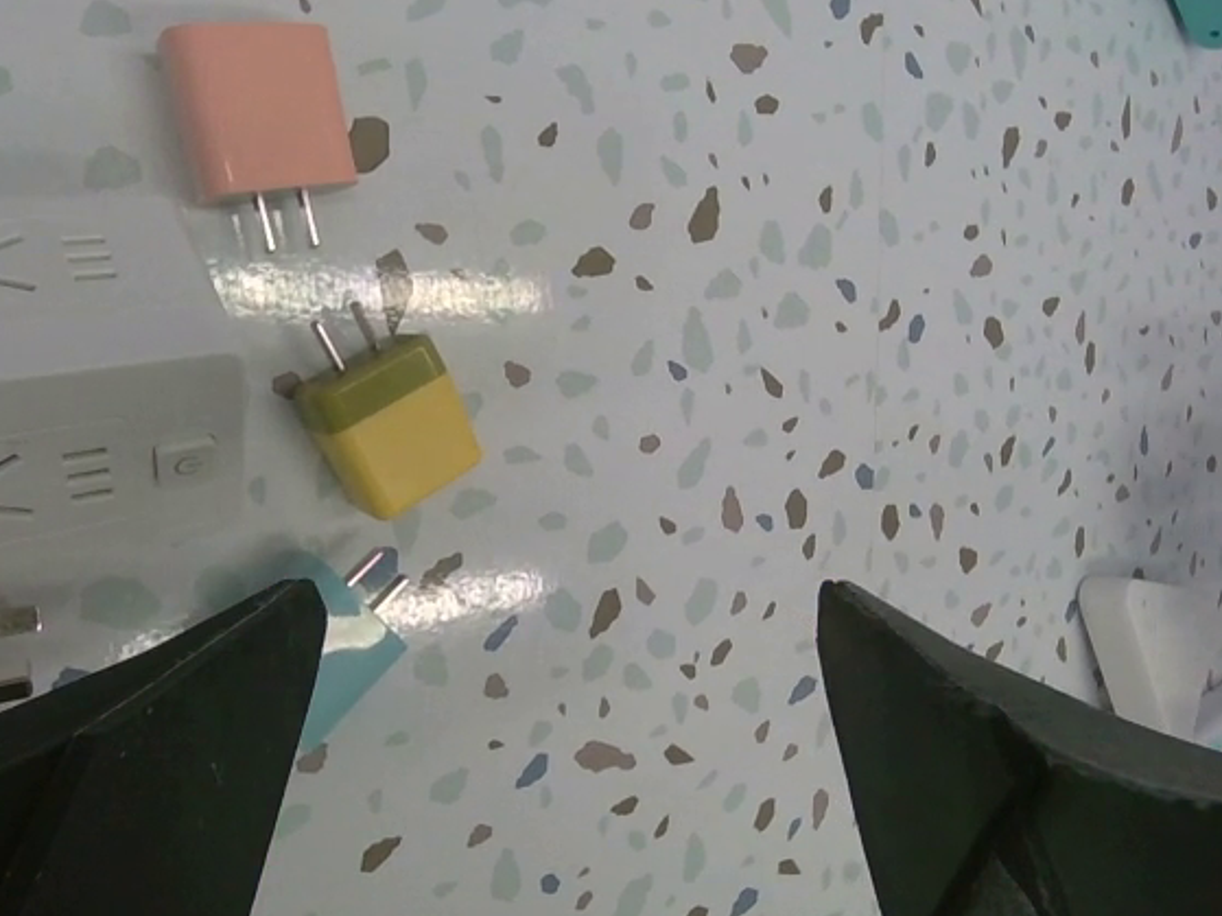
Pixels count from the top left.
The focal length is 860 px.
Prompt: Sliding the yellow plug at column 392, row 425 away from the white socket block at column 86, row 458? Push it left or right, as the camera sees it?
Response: right

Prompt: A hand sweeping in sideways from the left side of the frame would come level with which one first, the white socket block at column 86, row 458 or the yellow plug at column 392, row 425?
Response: the white socket block

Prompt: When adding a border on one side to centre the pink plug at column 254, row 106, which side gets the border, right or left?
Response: left

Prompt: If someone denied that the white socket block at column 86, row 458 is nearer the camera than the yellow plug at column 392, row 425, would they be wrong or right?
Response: wrong

